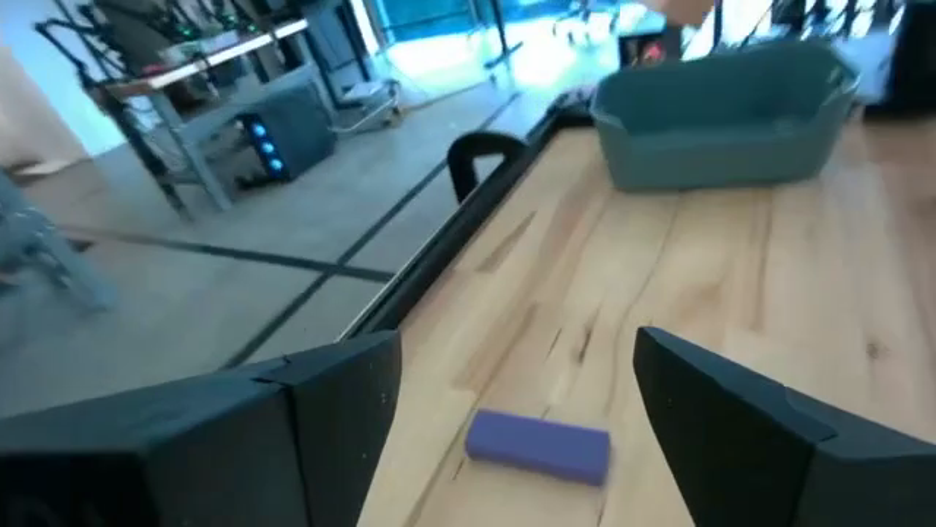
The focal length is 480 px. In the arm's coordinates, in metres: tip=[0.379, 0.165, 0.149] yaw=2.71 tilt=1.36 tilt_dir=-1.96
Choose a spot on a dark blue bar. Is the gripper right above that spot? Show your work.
Dark blue bar: pixel (540, 442)
Spot straight below the gripper: below the picture
Error right in the picture ~ -0.006 m
Error up in the picture ~ 0.080 m
Picture right, in the arm's axes = (cos(yaw), sin(yaw)) = (cos(2.71), sin(2.71)) = (-0.908, 0.418)
Picture up, in the arm's axes = (-sin(yaw), cos(yaw)) = (-0.418, -0.908)
Move = error right * picture right + error up * picture up = -0.006 * (-0.908, 0.418) + 0.080 * (-0.418, -0.908) = (-0.028, -0.075) m
Target = tip + move = (0.379, 0.165) + (-0.028, -0.075) = (0.351, 0.090) m
Distance to move = sqrt((-0.028)**2 + (-0.075)**2) = 0.080 m
Lined up (within 0.02 m)? 0.080 >= 0.02, so no
